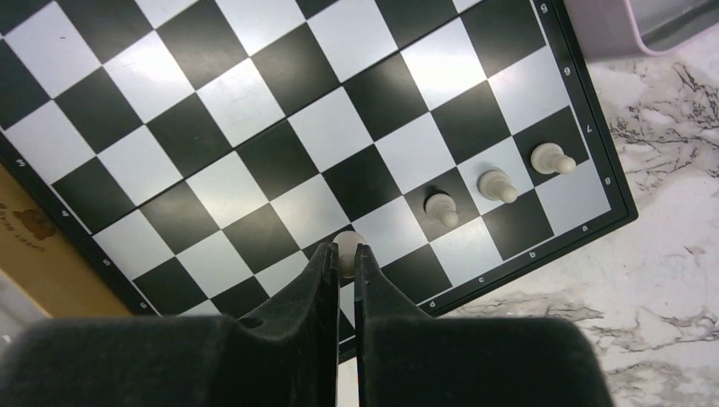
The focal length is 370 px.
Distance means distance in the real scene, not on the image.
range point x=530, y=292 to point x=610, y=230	6.0 centimeters
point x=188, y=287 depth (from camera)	20.9 centimeters
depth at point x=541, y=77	17.9 centimeters
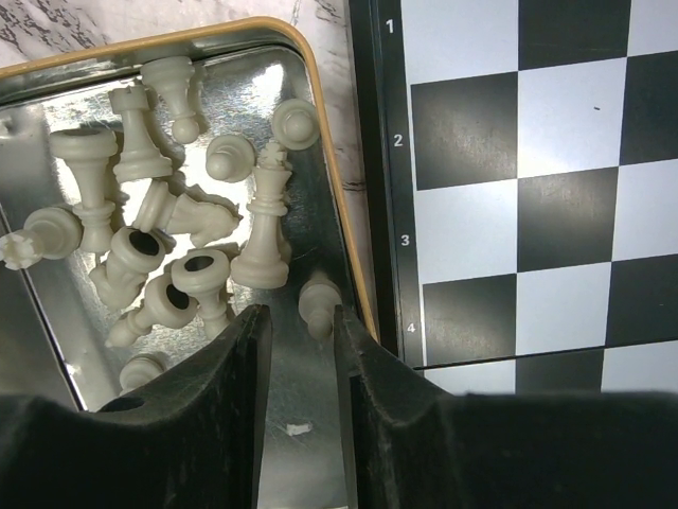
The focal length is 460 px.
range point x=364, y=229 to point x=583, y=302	7.9 centimeters
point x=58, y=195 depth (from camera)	14.8 centimeters
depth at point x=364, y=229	16.3 centimeters
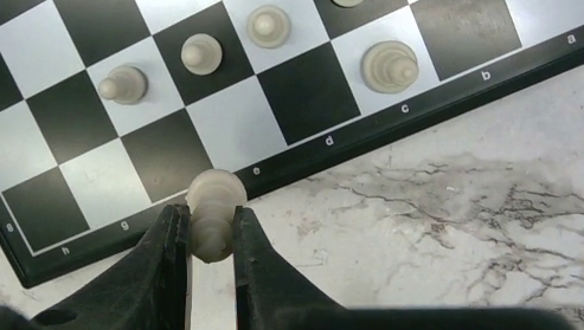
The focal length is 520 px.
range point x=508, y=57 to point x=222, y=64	10.8 centimeters
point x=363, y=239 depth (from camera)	23.6 centimeters
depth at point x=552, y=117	22.2 centimeters
